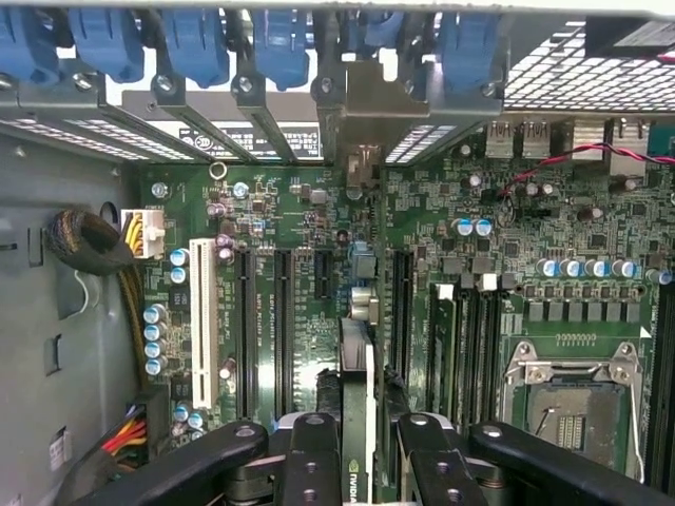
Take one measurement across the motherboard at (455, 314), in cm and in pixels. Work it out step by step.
Actual size ~ 27.2 cm
Opposite edges: (145, 336), (659, 300)
Size in the image = sqrt((659 - 145)**2 + (336 - 300)**2) = 515 px
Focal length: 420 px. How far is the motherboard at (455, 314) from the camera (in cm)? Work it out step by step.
Depth = focal length * actual size / size in the image = 420 * 27.2 / 515 = 22.2 cm
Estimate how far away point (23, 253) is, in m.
0.144
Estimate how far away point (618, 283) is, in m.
0.219
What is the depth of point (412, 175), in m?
0.213
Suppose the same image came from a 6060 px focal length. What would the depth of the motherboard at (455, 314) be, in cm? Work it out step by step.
Depth = focal length * actual size / size in the image = 6060 * 27.2 / 515 = 320.1 cm
